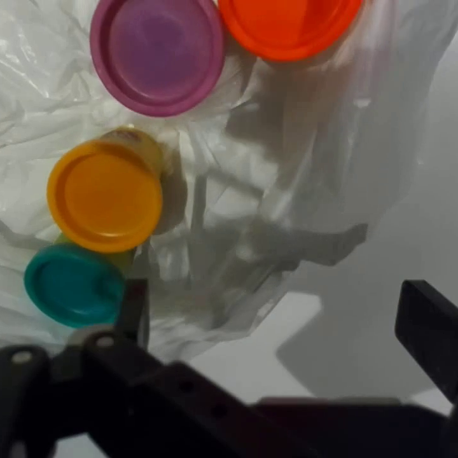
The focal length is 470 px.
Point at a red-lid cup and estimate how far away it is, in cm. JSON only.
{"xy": [291, 25], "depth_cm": 16.8}
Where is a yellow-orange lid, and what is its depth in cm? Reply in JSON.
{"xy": [107, 196], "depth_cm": 20.6}
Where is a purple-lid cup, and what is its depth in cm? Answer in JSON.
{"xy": [158, 53], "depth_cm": 17.6}
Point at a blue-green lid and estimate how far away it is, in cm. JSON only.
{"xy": [69, 287], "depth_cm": 22.4}
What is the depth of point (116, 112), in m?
0.232
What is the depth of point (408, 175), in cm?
24.0
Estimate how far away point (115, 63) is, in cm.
18.0
